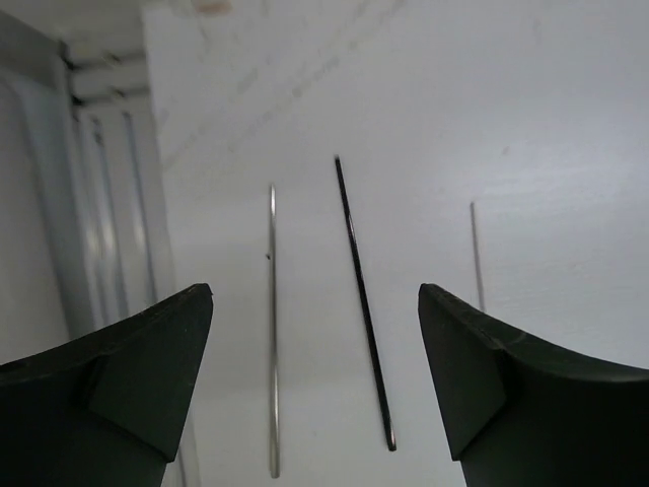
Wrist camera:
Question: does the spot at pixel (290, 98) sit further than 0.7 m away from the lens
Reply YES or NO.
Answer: NO

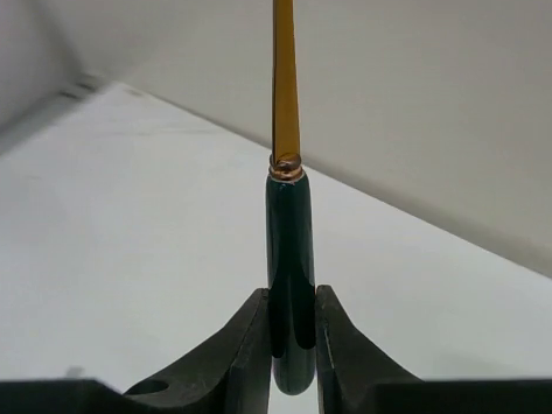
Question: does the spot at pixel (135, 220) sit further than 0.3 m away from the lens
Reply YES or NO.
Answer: YES

